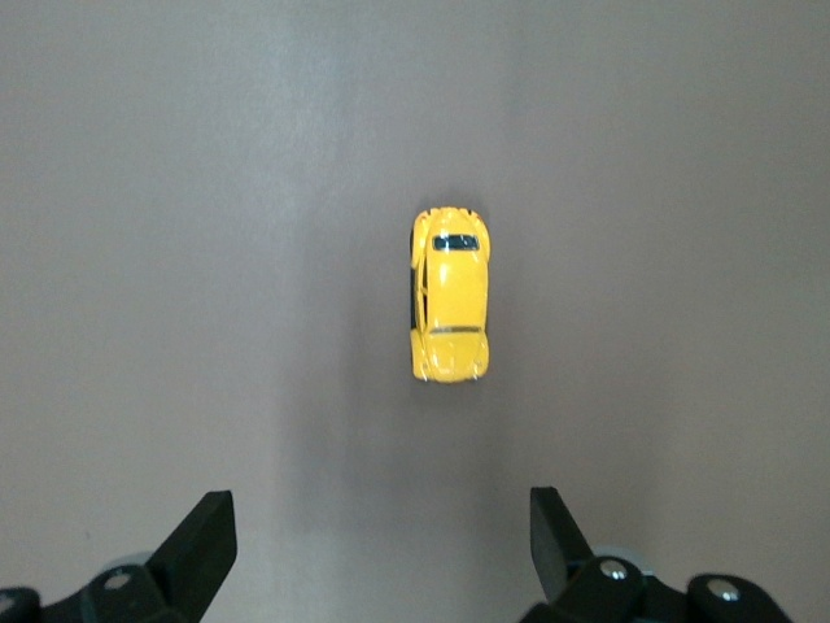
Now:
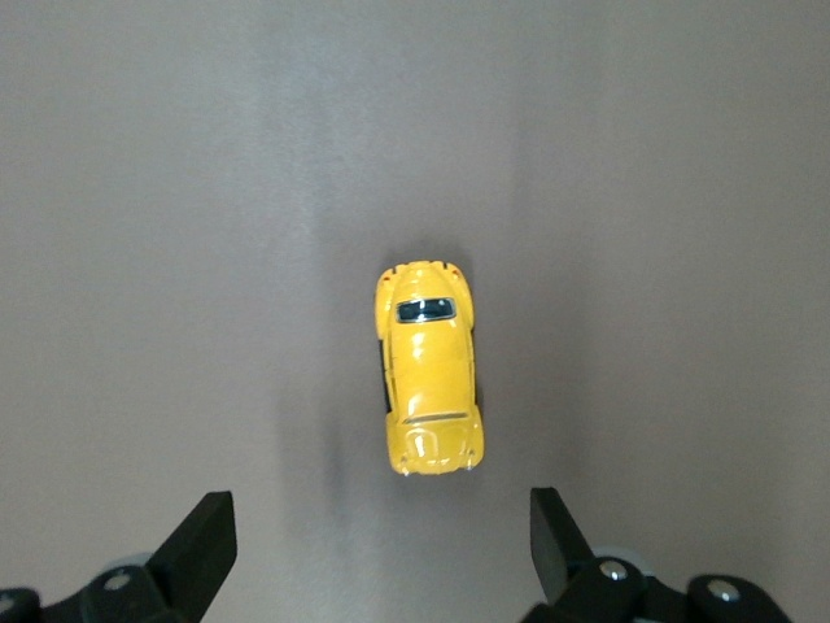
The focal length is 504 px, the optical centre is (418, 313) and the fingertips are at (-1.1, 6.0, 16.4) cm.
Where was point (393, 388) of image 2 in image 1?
[424, 304]
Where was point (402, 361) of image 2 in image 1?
[433, 281]
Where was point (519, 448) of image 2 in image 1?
[514, 367]
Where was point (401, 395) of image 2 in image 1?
[430, 310]
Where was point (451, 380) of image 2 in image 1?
[470, 302]
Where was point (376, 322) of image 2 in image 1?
[413, 250]
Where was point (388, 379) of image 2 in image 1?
[419, 298]
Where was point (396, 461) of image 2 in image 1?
[418, 367]
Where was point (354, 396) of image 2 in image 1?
[382, 316]
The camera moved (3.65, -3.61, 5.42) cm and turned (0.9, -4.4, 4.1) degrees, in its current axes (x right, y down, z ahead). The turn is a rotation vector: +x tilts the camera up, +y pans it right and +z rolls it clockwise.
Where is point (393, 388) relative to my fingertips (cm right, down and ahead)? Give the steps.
In image 1: (424, 304)
Lens distortion: small
Without the rotation = (424, 304) rotated by (-0.9, 4.4, -4.1) degrees = (462, 310)
Disparity in y = 310 - 388 = -78 px
Pixels from centre = 310 - 313 = -3 px
Depth = (focal length * move down - pixels from centre * move ahead) / disparity = (504 * (-3.61) - (-3) * 5.42) / (-78) = (-1819.44 - (-16.26)) / (-78) = -1803.18 / (-78) = 23.1 cm
Right of the camera = (x - centre x) * depth / focal length = (393 - 418) * 23.1 / 504 = -1.1 cm
Down from the camera = (y - centre y) * depth / focal length = (388 - 313) * 23.1 / 504 = 3.4 cm
Offset = (right, down, depth) - fingertips = (-1.1, 3.4, 23.1) - (-1.1, 6.0, 16.4) = (0.0, -2.6, 6.7) cm
Would the fingertips close on that exact spot? no
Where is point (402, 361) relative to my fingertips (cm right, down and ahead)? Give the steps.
In image 1: (433, 281)
Lens distortion: small
Without the rotation = (433, 281) rotated by (-0.9, 4.4, -4.1) degrees = (470, 286)
Disparity in y = 286 - 361 = -75 px
Pixels from centre = 286 - 313 = -27 px
Depth = (focal length * move down - pixels from centre * move ahead) / disparity = (504 * (-3.61) - (-27) * 5.42) / (-75) = (-1819.44 - (-146.34)) / (-75) = -1673.1 / (-75) = 22.3 cm
Right of the camera = (x - centre x) * depth / focal length = (402 - 418) * 22.3 / 504 = -0.7 cm
Down from the camera = (y - centre y) * depth / focal length = (361 - 313) * 22.3 / 504 = 2.1 cm
Offset = (right, down, depth) - fingertips = (-0.7, 2.1, 22.3) - (-1.1, 6.0, 16.4) = (0.4, -3.9, 5.9) cm
Would the fingertips close on that exact spot? no
